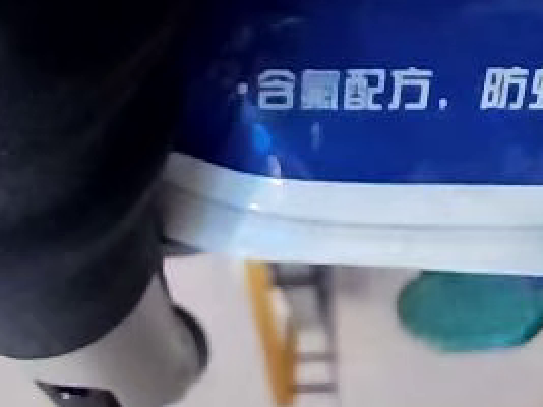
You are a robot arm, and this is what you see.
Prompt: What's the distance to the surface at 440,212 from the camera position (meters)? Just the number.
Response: 0.085

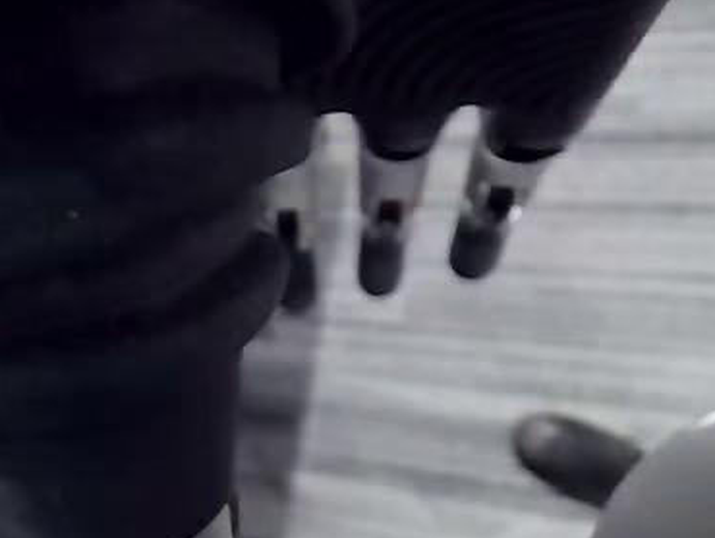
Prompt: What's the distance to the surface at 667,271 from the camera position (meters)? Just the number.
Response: 0.543

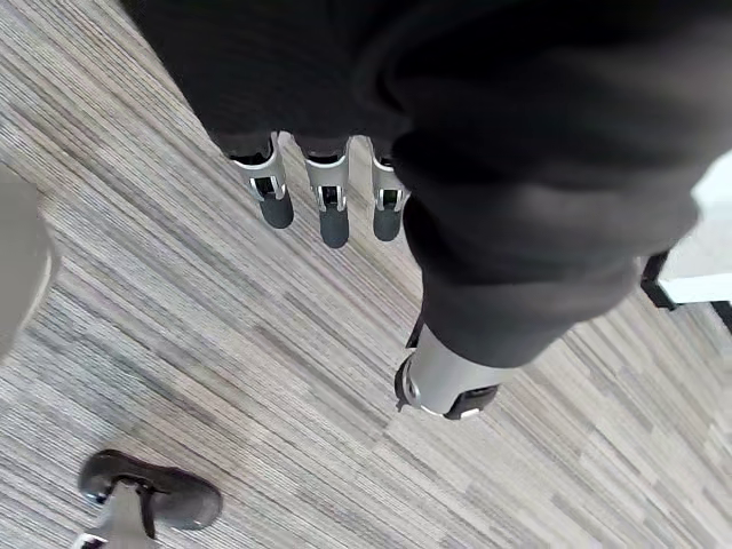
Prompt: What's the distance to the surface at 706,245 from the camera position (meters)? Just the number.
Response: 0.878

